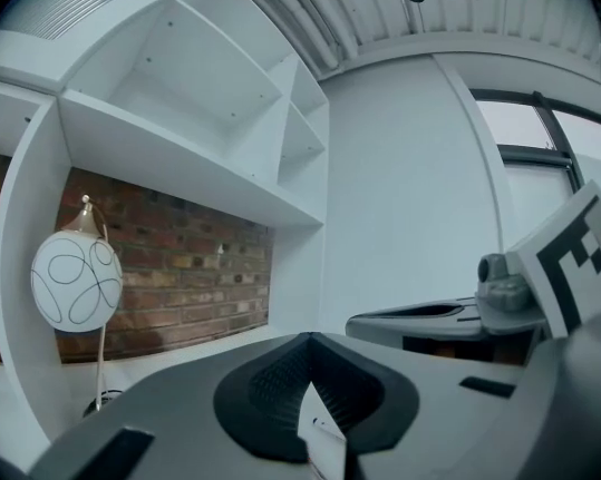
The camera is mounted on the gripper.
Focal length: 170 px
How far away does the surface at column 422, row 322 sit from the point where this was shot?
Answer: 8.0 cm
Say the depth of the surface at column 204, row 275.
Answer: 52.0 cm
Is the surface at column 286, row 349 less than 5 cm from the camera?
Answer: No
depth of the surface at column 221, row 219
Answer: 58.2 cm
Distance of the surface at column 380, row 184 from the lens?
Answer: 76.3 cm
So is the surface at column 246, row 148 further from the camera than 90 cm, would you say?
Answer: No
